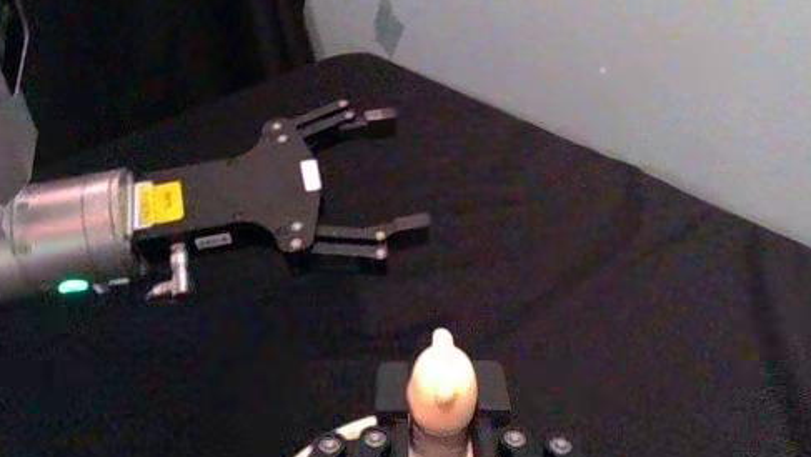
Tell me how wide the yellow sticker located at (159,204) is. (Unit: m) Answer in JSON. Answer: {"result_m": 0.024}
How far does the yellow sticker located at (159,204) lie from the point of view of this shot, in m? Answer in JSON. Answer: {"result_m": 0.335}
